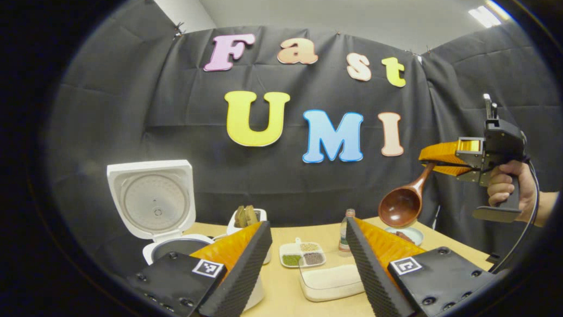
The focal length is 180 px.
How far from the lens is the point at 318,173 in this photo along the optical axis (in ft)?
3.075

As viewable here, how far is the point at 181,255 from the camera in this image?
0.239 feet

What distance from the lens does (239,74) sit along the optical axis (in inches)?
35.11

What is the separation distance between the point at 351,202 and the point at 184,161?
90.8 cm

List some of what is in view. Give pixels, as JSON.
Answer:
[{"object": "white rice cooker", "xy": [173, 247]}, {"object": "wooden spoon", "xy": [402, 206]}, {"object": "white holder", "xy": [233, 229]}]

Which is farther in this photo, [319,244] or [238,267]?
[319,244]

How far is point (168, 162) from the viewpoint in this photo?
1.223 feet

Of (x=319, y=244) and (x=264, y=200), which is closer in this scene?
(x=319, y=244)

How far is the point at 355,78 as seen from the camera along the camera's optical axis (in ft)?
2.908

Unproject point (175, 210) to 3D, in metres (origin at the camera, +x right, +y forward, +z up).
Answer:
(-0.316, 0.422, -0.176)

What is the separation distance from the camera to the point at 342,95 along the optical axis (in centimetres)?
90.0

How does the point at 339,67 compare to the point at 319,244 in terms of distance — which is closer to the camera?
the point at 319,244

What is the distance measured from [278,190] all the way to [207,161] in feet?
1.398

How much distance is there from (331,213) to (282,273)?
573 millimetres

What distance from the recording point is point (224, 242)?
10.7cm

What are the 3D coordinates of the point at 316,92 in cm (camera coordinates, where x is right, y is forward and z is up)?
(19.2, 90.3, 42.7)

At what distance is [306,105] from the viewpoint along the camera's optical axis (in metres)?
0.911

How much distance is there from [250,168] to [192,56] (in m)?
0.924
